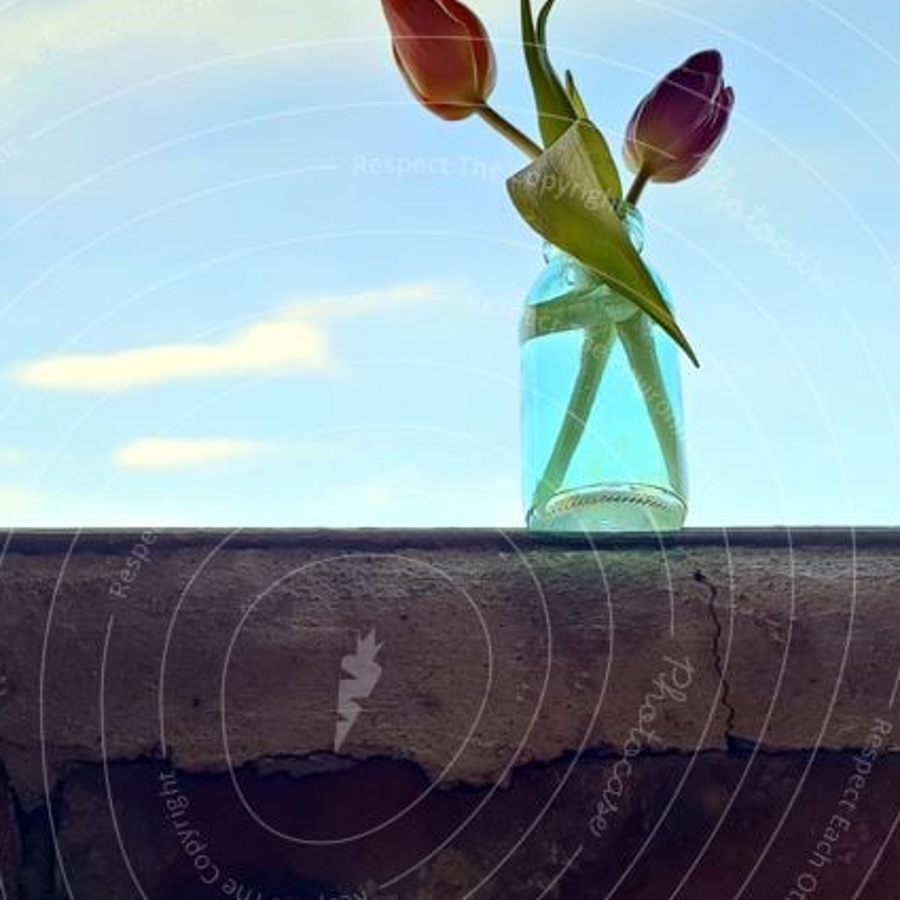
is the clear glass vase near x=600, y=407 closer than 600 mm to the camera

No

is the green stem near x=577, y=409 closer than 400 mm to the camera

No

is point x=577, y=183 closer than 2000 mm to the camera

Yes

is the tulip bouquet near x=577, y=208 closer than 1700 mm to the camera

Yes

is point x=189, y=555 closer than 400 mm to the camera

No

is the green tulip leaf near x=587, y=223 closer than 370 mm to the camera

No

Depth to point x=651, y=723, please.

Its depth is about 790 mm.

